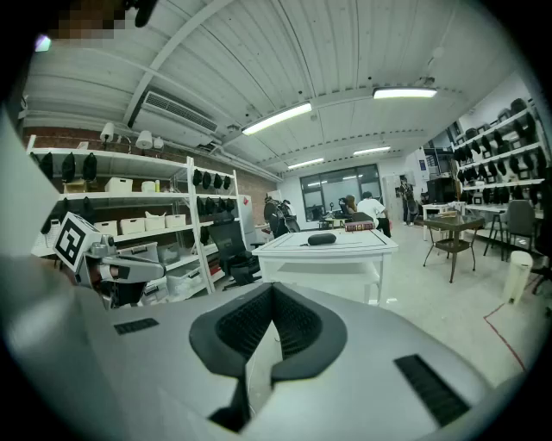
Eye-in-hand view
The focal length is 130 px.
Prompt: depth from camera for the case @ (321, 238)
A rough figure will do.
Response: It's roughly 73 cm from the lens.

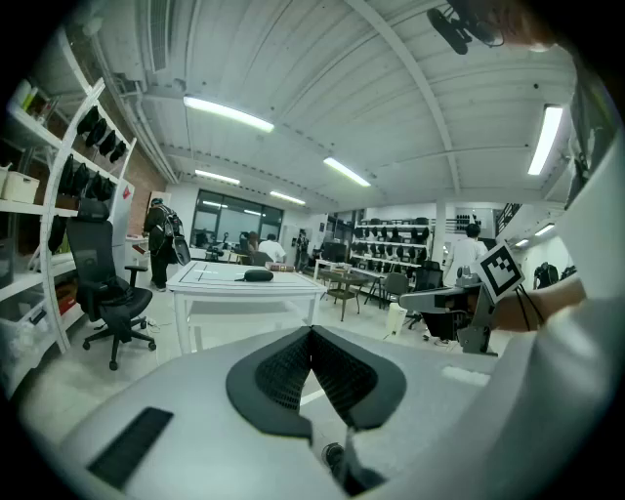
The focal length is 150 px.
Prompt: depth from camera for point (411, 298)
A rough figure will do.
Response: It's roughly 20 cm from the lens.

